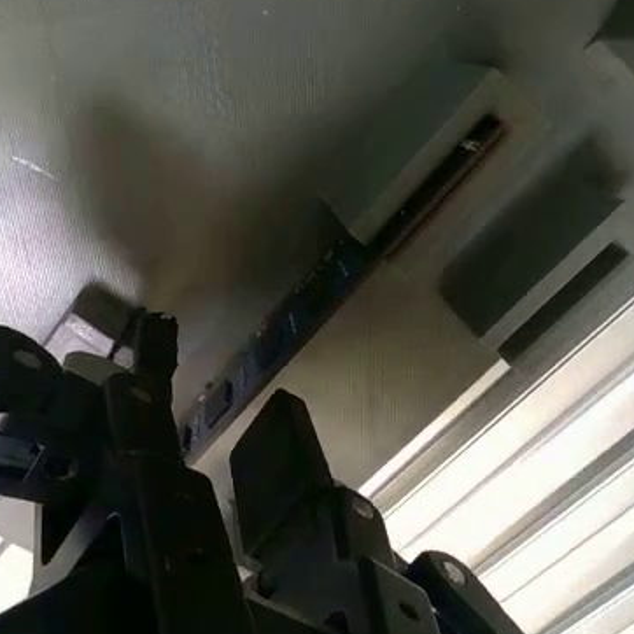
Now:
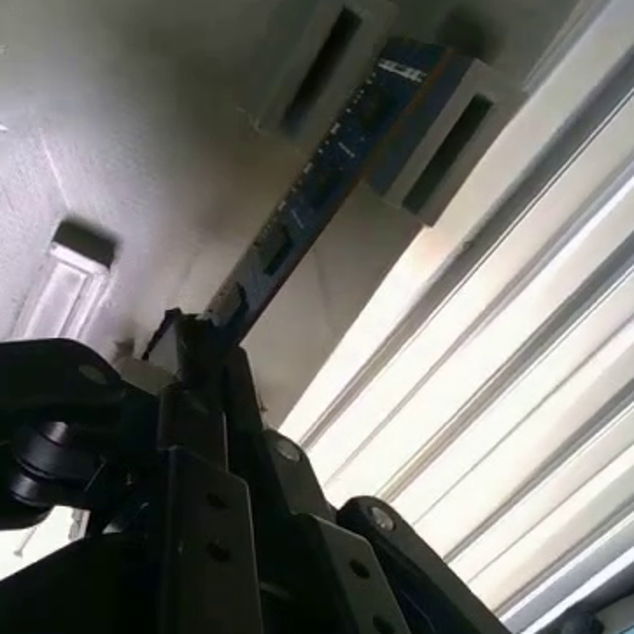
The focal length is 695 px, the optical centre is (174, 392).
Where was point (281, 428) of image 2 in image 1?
hidden
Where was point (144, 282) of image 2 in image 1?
hidden
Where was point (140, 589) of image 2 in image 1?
on the gripper
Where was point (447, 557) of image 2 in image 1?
out of view
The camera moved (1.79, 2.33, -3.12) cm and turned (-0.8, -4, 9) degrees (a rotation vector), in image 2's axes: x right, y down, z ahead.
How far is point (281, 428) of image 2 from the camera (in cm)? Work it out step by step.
Match in image 1: hidden, so can't triangulate
Depth ≈ 23.3 cm
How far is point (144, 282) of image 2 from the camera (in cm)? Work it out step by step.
Match in image 1: hidden, so can't triangulate
Depth ≈ 19.7 cm
